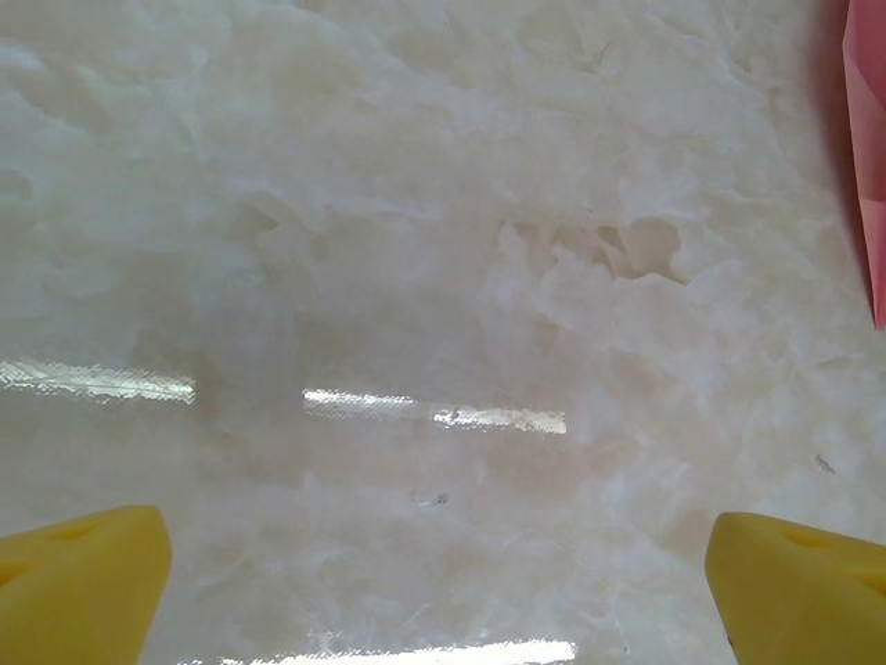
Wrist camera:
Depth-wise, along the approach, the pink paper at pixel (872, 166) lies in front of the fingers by 193 millimeters.
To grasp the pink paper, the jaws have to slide right.
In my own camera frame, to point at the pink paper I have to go up.
